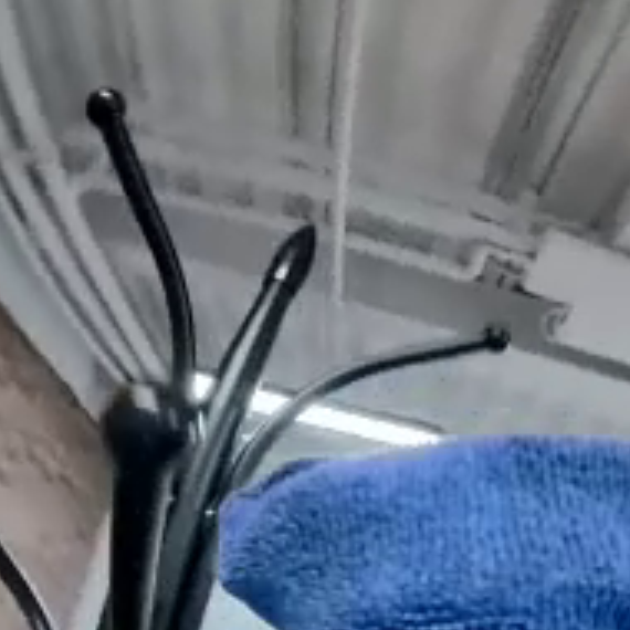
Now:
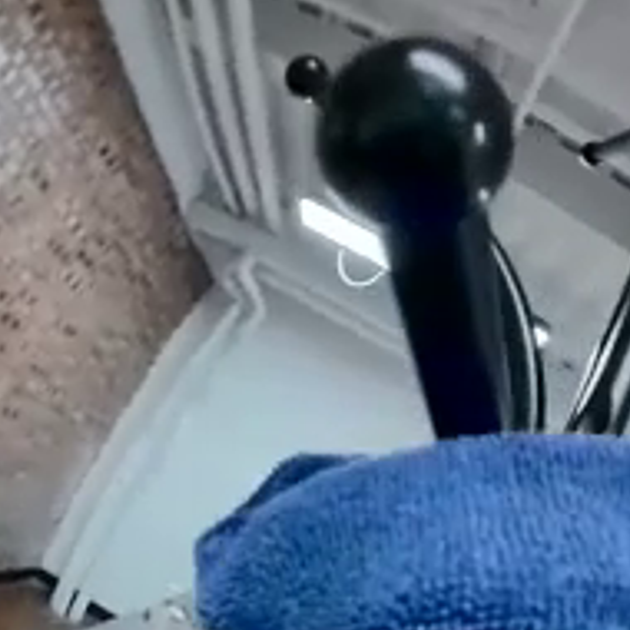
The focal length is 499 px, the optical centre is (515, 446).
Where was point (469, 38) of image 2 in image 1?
[277, 196]
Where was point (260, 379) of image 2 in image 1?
hidden
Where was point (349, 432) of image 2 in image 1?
hidden
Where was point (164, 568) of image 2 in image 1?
out of view
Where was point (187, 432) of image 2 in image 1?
hidden
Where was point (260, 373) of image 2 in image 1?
hidden
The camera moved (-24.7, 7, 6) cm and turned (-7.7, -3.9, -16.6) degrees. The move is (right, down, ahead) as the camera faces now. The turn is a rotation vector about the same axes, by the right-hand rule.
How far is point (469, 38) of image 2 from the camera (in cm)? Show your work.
Same point in image 1: (277, 196)
Lens distortion: too large to triangulate
Depth ≈ 149.4 cm
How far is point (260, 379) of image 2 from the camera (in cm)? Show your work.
Same point in image 1: hidden, so can't triangulate
Depth ≈ 306.7 cm
